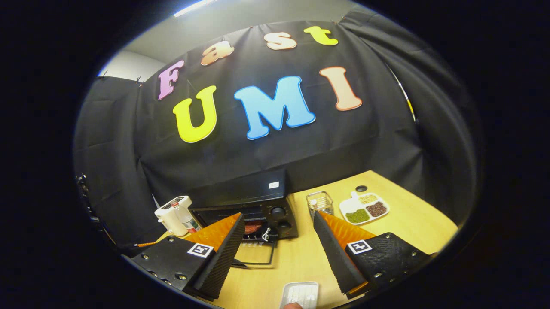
> How far away does the surface at (239,75) sit from the point where this was shot? Answer in a sentence.
By my estimate, the surface at (239,75) is 59.6cm from the camera.
> Camera distance of the surface at (250,152)? Answer in a sentence.
In camera coordinates, the surface at (250,152) has a depth of 67.5cm.
> What distance separates the surface at (331,236) from the camera? Answer in a sentence.
The camera sees the surface at (331,236) at a depth of 8.5cm.
> The surface at (307,87) closer than 30cm to the lens? True or false?
false
> Tell me how far into the scene the surface at (234,81) sits, measured from the camera. Answer in a sentence.
Relative to the camera, the surface at (234,81) sits at a depth of 60.3cm.
> From where this photo was taken, how far away is the surface at (364,174)? Tell me briefly.
The surface at (364,174) sits 61.3cm from the camera.
